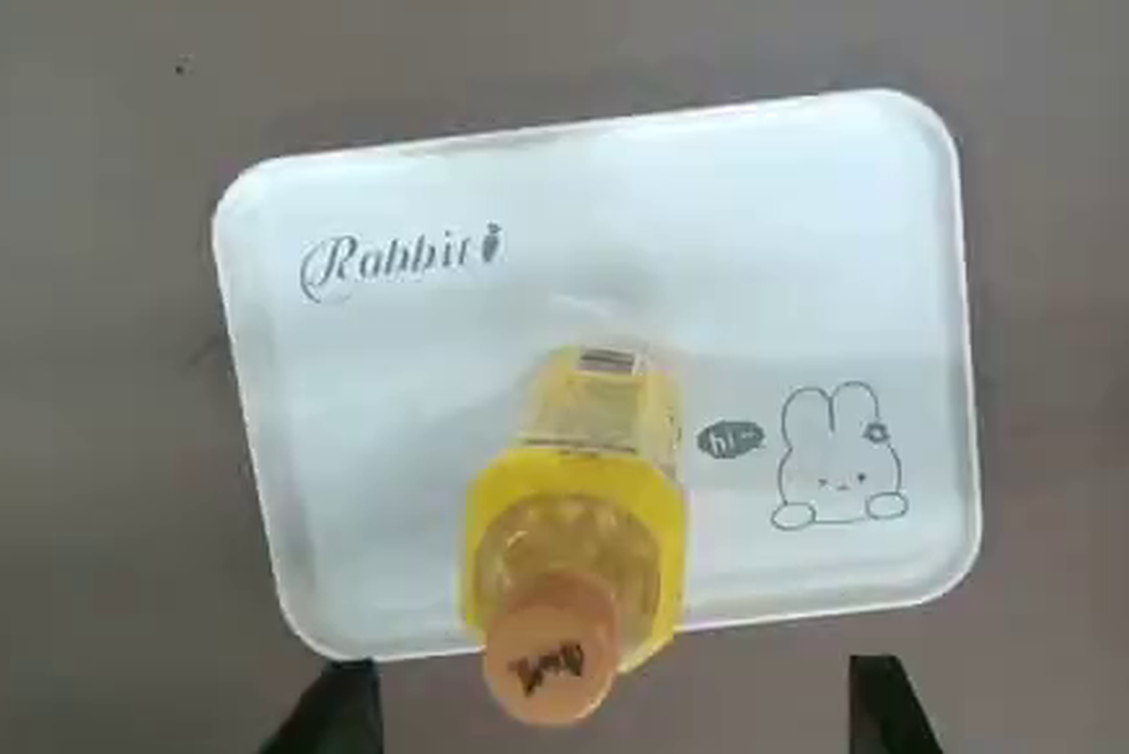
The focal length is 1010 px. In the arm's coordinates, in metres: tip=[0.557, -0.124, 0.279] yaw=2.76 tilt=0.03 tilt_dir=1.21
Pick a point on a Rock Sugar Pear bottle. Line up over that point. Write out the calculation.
Rock Sugar Pear bottle: at (578, 537)
Spot straight below the gripper: (647, 455)
Gap right in the image ≈ -0.016 m
Gap up in the image ≈ -0.009 m
Image right, in the arm's axes = (cos(yaw), sin(yaw)) = (cos(2.76), sin(2.76)) = (-0.928, 0.372)
Image up, in the arm's axes = (-sin(yaw), cos(yaw)) = (-0.372, -0.928)
Move = gap right × image right + gap up × image up = -0.016 × (-0.928, 0.372) + (-0.009) × (-0.372, -0.928) = (0.018, 0.002) m
Goal = tip + move = (0.557, -0.124) + (0.018, 0.002) = (0.575, -0.122) m
Length of the move = √(0.018² + 0.002²) = 0.018 m
Lined up before the move (within 0.02 m)? 0.018 < 0.02, so yes
